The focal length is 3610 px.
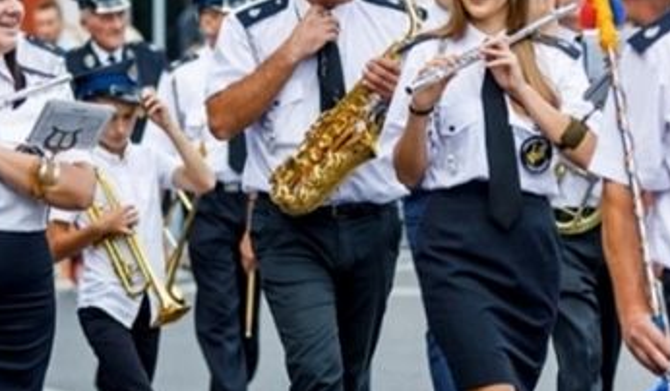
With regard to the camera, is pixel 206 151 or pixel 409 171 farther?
pixel 206 151

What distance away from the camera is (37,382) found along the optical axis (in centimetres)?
971

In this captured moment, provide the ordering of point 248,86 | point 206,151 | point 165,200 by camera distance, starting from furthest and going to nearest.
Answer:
point 165,200, point 206,151, point 248,86

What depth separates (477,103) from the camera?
33.9 feet

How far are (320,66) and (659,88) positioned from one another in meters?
2.75

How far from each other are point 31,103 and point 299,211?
1595 millimetres

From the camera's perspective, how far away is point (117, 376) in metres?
12.5

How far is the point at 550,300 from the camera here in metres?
10.4

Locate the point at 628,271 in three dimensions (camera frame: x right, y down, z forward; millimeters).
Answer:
(703, 184, 8673)

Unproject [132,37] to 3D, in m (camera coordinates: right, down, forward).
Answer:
(-1.31, -1.02, 23.43)

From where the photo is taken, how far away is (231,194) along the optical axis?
16.3 meters

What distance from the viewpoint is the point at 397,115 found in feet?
34.9

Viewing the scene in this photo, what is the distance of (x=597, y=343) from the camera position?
41.7ft

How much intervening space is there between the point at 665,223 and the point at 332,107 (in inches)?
102

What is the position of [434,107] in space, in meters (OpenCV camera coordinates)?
(0.28, -0.25, 10.23)

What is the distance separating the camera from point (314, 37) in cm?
1106

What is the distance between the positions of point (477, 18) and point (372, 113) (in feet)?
1.95

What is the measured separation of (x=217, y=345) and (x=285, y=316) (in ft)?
15.7

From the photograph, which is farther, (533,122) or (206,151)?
(206,151)

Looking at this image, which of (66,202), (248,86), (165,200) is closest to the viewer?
(66,202)

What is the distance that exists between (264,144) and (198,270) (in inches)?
198

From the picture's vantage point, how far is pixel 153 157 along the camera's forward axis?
13207 millimetres

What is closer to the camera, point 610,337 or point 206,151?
point 610,337
